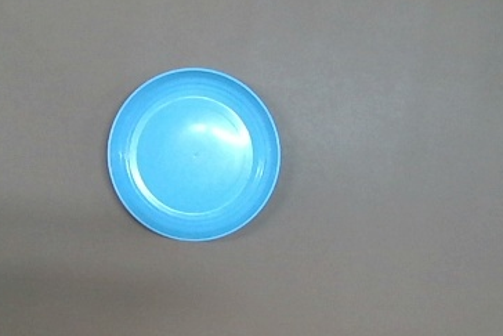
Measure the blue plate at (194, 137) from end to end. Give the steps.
Physical size ≈ 19.6 cm
Edge pixels: (194, 68), (194, 239)
Apparent size = 239 − 68 = 171 px
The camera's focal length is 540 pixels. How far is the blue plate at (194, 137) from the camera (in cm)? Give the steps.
Distance = focal length × physical size ÷ apparent size = 540 × 19.6 ÷ 171 = 61.9 cm
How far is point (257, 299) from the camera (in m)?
0.656
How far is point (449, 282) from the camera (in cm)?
66.3
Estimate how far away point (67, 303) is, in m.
0.649
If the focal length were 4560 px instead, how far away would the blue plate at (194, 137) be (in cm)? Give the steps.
Distance = focal length × physical size ÷ apparent size = 4560 × 19.6 ÷ 171 = 522.7 cm
